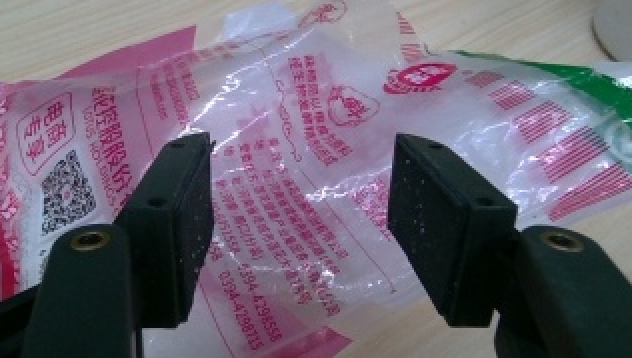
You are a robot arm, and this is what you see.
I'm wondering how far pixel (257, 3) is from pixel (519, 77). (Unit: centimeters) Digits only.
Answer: 14.3
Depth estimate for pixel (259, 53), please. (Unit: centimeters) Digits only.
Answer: 14.8
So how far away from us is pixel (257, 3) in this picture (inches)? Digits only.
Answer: 9.1
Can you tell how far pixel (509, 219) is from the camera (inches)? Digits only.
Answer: 3.0
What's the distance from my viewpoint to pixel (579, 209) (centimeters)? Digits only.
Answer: 12.5
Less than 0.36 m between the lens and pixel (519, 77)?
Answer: Yes
